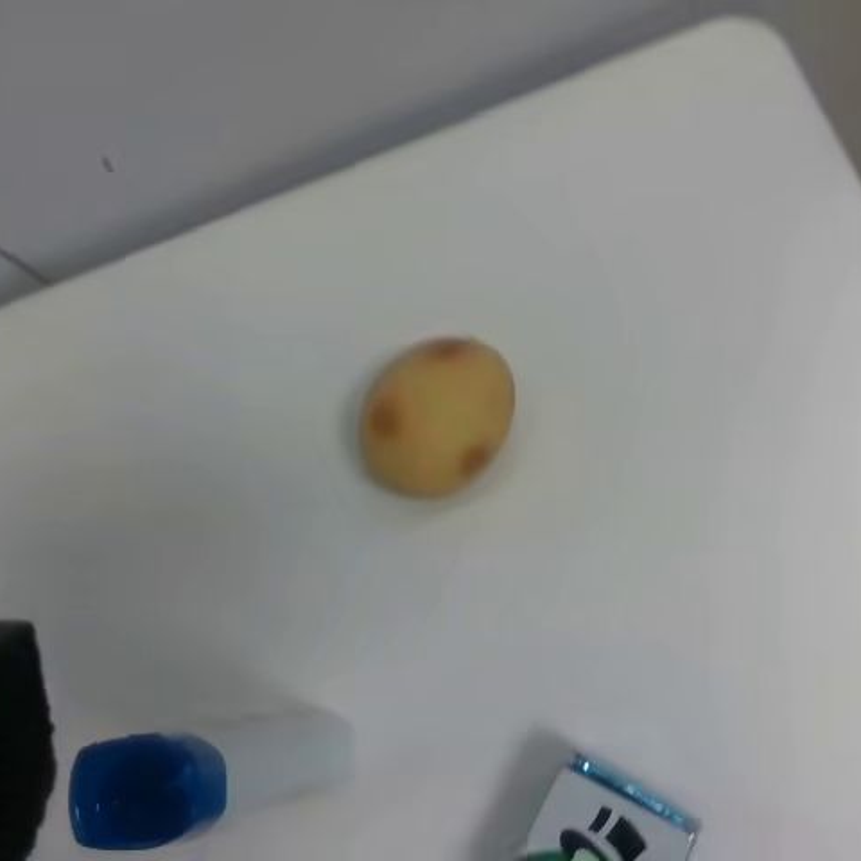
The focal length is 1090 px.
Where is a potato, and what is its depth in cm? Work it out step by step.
Location: (440, 404)
Endpoints: (437, 339), (437, 495)
Span in pixels = 495 - 339 = 156 px
Actual span ~ 6.6 cm
Distance = focal length * actual span / span in pixels = 1090 * 6.6 / 156 = 46.1 cm
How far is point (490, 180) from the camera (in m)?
0.533
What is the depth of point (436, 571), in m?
0.488
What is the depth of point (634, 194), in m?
0.521
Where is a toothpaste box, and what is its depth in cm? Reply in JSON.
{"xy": [600, 815], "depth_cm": 41.3}
